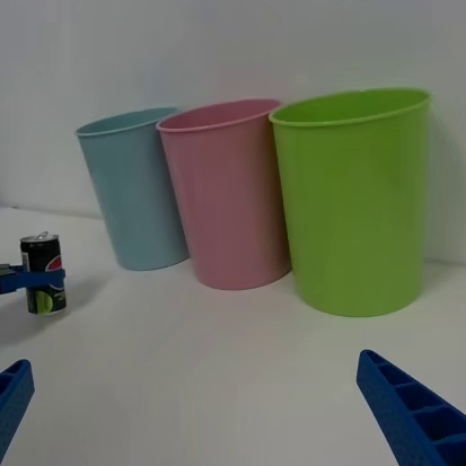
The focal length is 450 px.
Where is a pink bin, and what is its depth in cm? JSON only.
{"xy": [225, 175], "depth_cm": 49.7}
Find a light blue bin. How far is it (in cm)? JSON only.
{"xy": [126, 165], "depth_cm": 59.9}
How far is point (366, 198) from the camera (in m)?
0.404
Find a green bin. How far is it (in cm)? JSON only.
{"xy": [354, 187], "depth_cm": 40.1}
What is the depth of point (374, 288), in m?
0.446
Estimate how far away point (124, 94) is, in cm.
71.5
